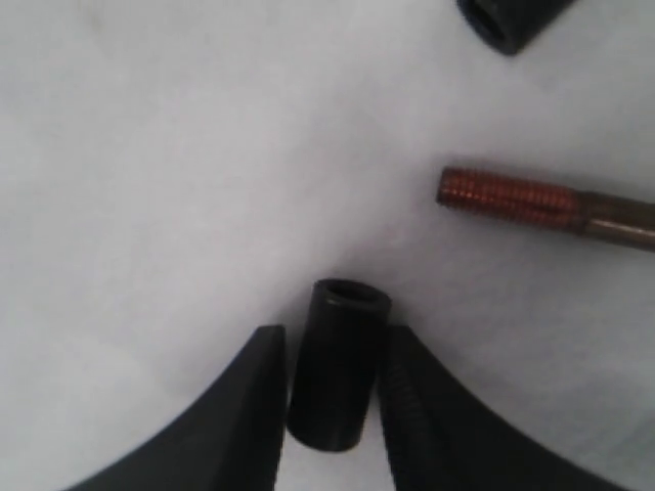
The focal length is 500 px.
I want to know how far the black sleeve @ <340, 388> is from the camera.
=> 107 mm
length the black sleeve @ <340, 388> please
=> 37 mm
How wide do my fingers need to spread to hold the black sleeve @ <340, 388>?
=> 17 mm
